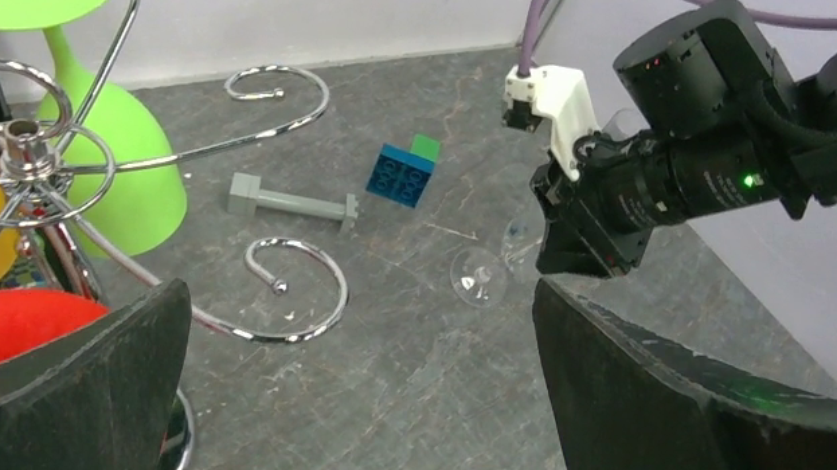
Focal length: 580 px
Hey, how wide's the blue brick at (401, 173)? Answer in centimeters.
6.2

Work out which of the silver rack at (34, 180) and the blue brick at (401, 173) is closer to the camera.
silver rack

Give me the direct distance from the grey peg at (247, 196) to the silver rack at (34, 180). Answer in centimeters.
39.9

